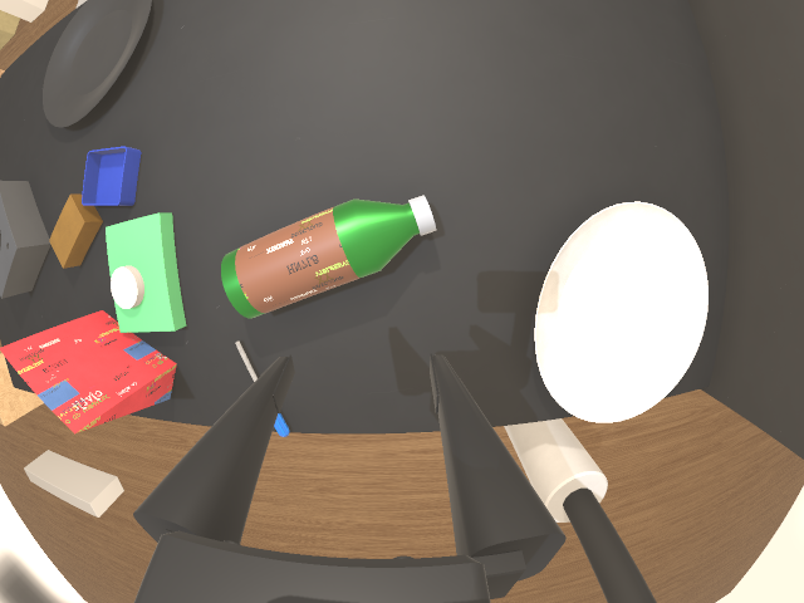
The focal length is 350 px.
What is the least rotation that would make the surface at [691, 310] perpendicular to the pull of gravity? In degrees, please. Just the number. 35
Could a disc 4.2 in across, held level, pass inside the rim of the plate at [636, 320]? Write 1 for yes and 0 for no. 1
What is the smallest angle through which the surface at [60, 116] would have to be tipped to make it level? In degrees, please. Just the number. 27
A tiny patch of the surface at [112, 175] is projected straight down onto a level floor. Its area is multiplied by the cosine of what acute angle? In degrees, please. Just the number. 0
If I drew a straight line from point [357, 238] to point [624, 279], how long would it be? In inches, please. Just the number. 10.4
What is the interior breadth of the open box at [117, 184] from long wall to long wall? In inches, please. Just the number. 2.4
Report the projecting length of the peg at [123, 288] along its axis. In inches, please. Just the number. 0.5
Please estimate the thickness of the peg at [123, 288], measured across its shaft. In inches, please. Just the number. 1.8
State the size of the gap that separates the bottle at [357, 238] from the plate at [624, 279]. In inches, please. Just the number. 4.0
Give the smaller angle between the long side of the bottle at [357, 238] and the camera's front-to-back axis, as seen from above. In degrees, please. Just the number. 67
